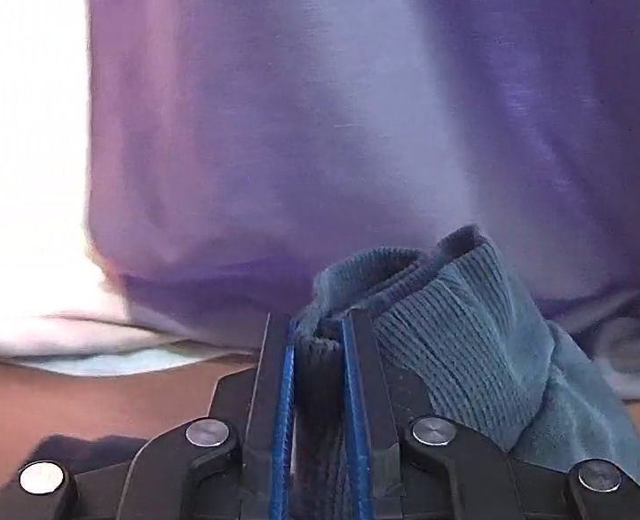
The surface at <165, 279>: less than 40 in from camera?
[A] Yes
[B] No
A
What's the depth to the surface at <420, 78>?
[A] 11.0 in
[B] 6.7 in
A
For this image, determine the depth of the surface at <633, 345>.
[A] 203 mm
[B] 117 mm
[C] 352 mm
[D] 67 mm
C
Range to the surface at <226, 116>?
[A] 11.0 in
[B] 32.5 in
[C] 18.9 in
A
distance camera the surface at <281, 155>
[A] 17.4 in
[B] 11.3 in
B
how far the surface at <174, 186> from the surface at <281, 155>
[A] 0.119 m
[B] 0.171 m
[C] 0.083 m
C
